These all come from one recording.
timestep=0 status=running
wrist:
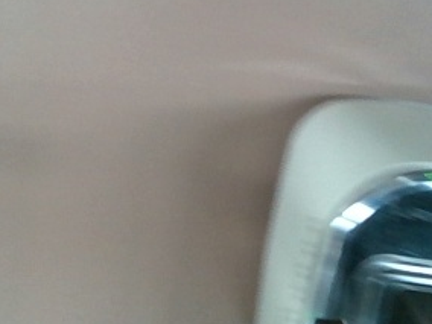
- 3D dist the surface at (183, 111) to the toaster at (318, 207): 0.163 m
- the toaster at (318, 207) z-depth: 0.306 m
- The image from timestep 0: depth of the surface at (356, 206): 0.272 m
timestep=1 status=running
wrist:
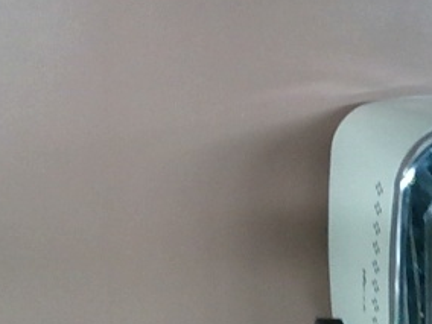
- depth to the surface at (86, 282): 0.542 m
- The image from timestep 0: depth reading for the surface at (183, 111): 0.437 m
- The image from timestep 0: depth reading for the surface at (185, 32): 0.419 m
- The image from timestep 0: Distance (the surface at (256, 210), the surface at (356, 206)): 0.193 m
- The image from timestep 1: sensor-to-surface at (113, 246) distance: 0.538 m
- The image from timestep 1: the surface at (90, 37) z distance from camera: 0.503 m
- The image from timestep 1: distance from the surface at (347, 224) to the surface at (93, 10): 0.277 m
